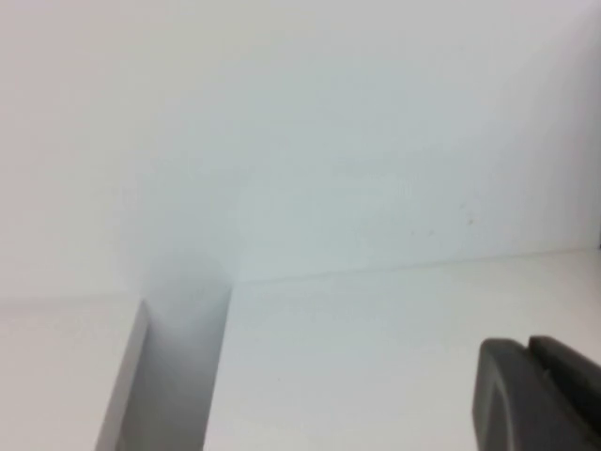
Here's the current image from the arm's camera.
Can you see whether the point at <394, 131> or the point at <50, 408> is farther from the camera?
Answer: The point at <394, 131>
